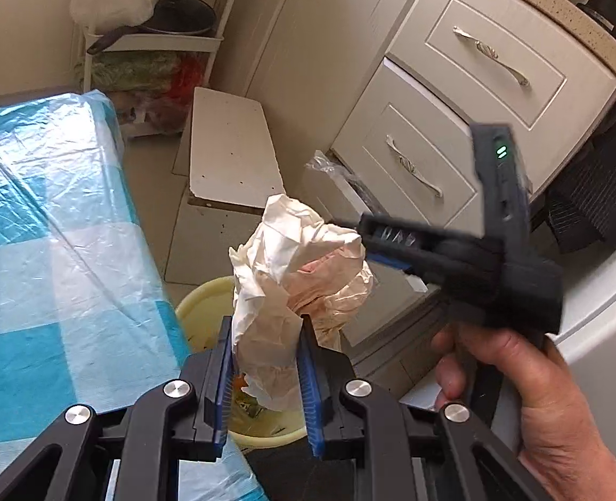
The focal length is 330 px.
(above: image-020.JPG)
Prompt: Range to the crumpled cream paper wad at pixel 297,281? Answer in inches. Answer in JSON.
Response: {"value_in": 4.3}

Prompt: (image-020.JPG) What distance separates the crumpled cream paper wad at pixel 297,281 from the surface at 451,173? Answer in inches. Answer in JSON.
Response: {"value_in": 17.2}

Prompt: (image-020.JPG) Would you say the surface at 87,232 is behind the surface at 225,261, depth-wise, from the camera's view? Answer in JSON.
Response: {"value": false}

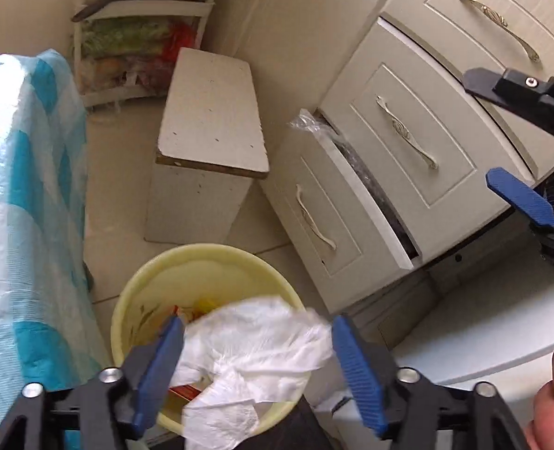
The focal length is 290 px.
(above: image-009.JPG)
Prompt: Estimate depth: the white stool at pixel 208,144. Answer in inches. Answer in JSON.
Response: {"value_in": 16.0}

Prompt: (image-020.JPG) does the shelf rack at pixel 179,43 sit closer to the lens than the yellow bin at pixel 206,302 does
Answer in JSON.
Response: {"value": false}

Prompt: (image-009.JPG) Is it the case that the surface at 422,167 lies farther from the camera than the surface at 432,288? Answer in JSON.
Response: {"value": false}

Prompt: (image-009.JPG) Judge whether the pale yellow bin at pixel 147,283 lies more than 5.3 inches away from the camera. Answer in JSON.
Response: {"value": true}

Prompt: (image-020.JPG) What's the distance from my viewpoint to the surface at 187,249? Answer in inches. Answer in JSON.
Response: {"value_in": 22.7}

